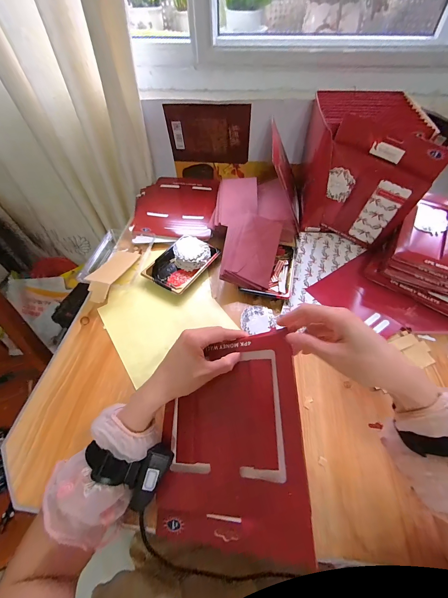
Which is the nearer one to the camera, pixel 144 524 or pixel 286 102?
pixel 144 524

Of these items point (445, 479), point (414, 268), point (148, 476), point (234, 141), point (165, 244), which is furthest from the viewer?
point (234, 141)

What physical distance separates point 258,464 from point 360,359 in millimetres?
172

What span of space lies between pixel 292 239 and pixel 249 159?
12.38 inches

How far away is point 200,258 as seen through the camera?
593 mm

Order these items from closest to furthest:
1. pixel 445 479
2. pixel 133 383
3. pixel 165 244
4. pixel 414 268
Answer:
pixel 445 479, pixel 133 383, pixel 414 268, pixel 165 244

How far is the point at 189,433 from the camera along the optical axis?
35.3cm

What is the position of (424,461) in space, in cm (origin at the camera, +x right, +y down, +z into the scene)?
(20.0, 16.2, 25.6)

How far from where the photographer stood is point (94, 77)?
2.070 ft

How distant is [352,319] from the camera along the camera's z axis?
0.919 ft

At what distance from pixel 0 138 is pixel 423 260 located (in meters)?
1.133

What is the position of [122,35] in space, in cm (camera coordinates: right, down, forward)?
(-21.1, -54.8, 53.5)

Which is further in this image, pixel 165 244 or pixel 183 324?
pixel 165 244

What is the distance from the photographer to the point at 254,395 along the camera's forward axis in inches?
13.23

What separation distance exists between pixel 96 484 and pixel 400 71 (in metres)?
1.064

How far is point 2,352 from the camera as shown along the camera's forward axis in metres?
0.738

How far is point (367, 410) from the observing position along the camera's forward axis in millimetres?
409

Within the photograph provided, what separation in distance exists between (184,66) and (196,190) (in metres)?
0.306

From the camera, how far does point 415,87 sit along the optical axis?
2.215 feet

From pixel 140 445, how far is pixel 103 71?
751 millimetres

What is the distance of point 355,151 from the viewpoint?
1.646 feet

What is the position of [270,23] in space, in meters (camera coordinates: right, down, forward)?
(0.178, -1.056, 0.984)

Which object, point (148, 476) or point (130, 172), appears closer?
point (148, 476)
